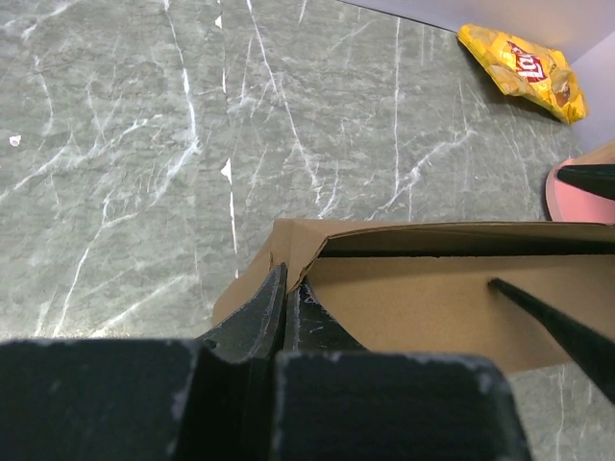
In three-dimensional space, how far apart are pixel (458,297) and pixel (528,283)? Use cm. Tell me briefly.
Estimated: 5.2 centimeters.
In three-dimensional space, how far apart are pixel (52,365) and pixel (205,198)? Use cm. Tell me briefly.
Estimated: 33.3 centimeters.
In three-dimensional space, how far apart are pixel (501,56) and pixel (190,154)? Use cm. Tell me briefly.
Estimated: 49.6 centimeters.
